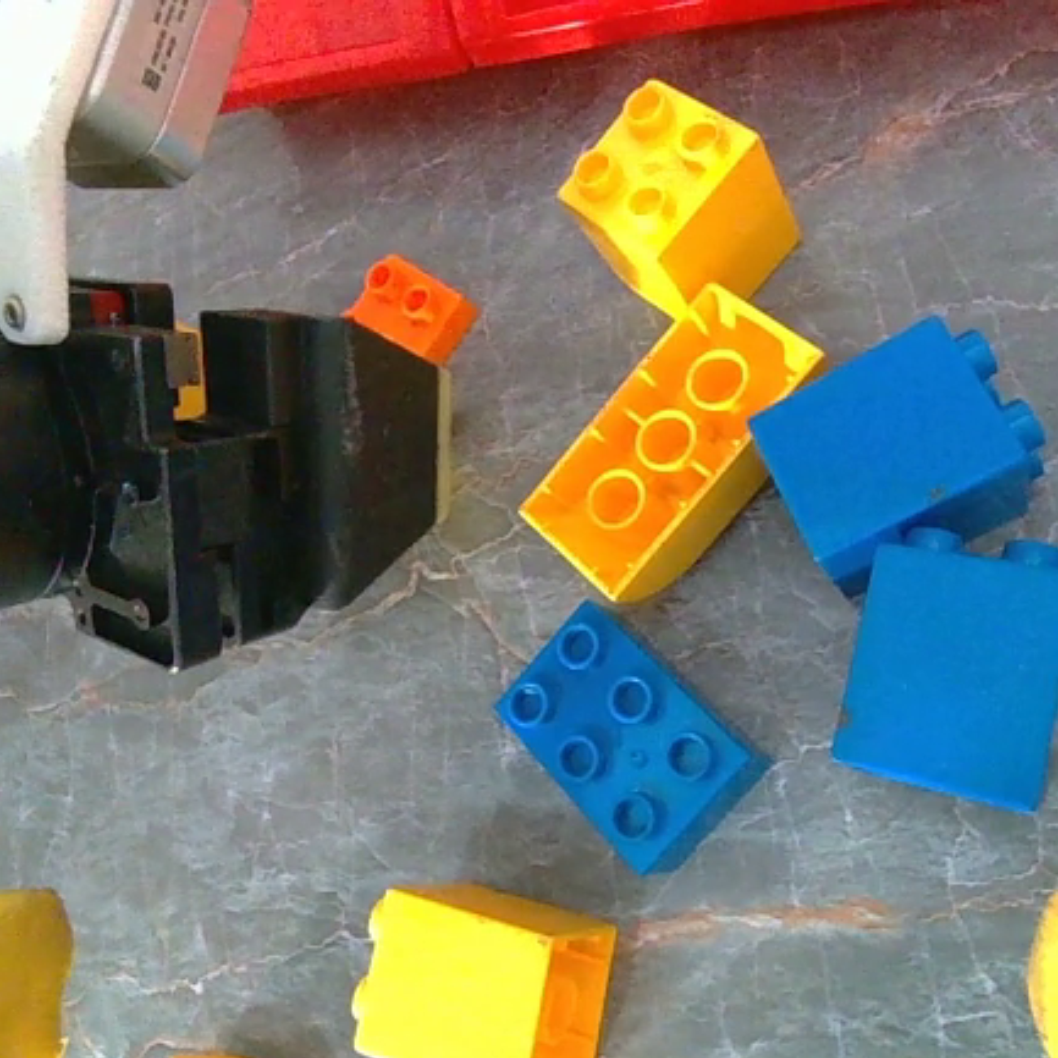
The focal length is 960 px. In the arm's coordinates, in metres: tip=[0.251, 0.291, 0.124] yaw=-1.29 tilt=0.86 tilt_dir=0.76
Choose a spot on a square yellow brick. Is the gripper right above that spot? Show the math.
Square yellow brick: pixel (675, 184)
Going straight down, the gripper lands at: (818, 897)
Error right in the image: about -0.007 m
Error up in the image: about 0.137 m
Image right, in the arm's axes = (cos(yaw), sin(yaw)) = (cos(-1.29), sin(-1.29)) = (0.277, -0.961)
Image up, in the arm's axes = (-sin(yaw), cos(yaw)) = (0.961, 0.277)
Move = error right * image right + error up * image up = -0.007 * (0.277, -0.961) + 0.137 * (0.961, 0.277) = (0.130, 0.045) m
Target = tip + move = (0.251, 0.291) + (0.130, 0.045) = (0.381, 0.336) m
Distance to move = sqrt(0.130^2 + 0.045^2) = 0.138 m
Lined up (within 0.02 m)? 0.138 >= 0.02, so no
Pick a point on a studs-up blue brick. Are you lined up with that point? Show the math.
Studs-up blue brick: pixel (636, 736)
Going straight down, the gripper lands at: (818, 897)
Error right in the image: about -0.028 m
Error up in the image: about 0.031 m
Image right, in the arm's axes = (cos(yaw), sin(yaw)) = (cos(-1.29), sin(-1.29)) = (0.277, -0.961)
Image up, in the arm's axes = (-sin(yaw), cos(yaw)) = (0.961, 0.277)
Move = error right * image right + error up * image up = -0.028 * (0.277, -0.961) + 0.031 * (0.961, 0.277) = (0.022, 0.035) m
Target = tip + move = (0.251, 0.291) + (0.022, 0.035) = (0.273, 0.326) m
Distance to move = sqrt(0.022^2 + 0.035^2) = 0.041 m
Lined up (within 0.02 m)? 0.041 >= 0.02, so no
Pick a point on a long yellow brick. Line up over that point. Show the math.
Long yellow brick: pixel (668, 445)
Going straight down, the gripper lands at: (818, 897)
Error right in the image: about -0.020 m
Error up in the image: about 0.092 m
Image right, in the arm's axes = (cos(yaw), sin(yaw)) = (cos(-1.29), sin(-1.29)) = (0.277, -0.961)
Image up, in the arm's axes = (-sin(yaw), cos(yaw)) = (0.961, 0.277)
Move = error right * image right + error up * image up = -0.020 * (0.277, -0.961) + 0.092 * (0.961, 0.277) = (0.083, 0.045) m
Target = tip + move = (0.251, 0.291) + (0.083, 0.045) = (0.334, 0.336) m
Distance to move = sqrt(0.083^2 + 0.045^2) = 0.094 m
Lined up already (within 0.02 m)? 0.094 >= 0.02, so no
